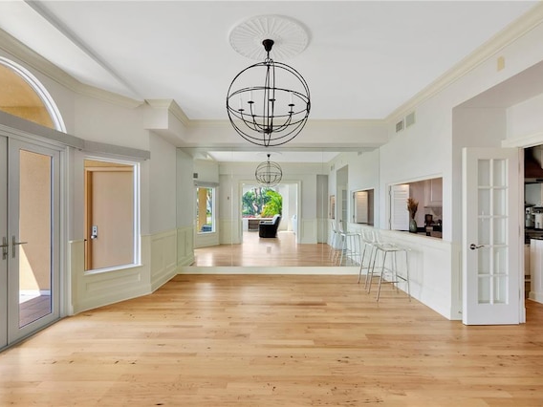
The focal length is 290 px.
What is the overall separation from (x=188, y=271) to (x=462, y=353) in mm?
4589

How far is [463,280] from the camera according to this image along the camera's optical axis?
11.5 feet

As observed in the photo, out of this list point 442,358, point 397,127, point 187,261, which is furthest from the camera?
point 187,261

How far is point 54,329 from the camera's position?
3200 millimetres

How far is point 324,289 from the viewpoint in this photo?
484cm

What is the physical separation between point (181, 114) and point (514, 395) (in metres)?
5.20

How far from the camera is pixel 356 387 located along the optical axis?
2245 millimetres

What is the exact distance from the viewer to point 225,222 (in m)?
6.40

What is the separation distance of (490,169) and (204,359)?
3807 mm

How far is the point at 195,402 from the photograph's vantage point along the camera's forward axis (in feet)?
6.67

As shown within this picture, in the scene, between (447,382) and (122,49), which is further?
(122,49)

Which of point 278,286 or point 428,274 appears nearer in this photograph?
point 428,274

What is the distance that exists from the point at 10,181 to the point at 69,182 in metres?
0.77

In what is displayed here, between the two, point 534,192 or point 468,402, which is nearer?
point 468,402

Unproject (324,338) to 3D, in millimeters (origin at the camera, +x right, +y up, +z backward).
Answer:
(557, -1427, -3030)

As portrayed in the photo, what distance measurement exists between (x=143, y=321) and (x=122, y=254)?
1.30 meters

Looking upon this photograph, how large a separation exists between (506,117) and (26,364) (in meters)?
5.75

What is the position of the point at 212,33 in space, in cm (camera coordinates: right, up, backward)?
(-55, 158, -264)

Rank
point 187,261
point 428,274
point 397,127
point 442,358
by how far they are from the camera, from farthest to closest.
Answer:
1. point 187,261
2. point 397,127
3. point 428,274
4. point 442,358

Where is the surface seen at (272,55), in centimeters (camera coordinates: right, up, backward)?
(1, 148, -286)

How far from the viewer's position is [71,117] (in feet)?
12.0

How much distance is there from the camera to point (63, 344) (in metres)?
2.86

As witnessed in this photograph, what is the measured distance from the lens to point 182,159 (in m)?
5.74
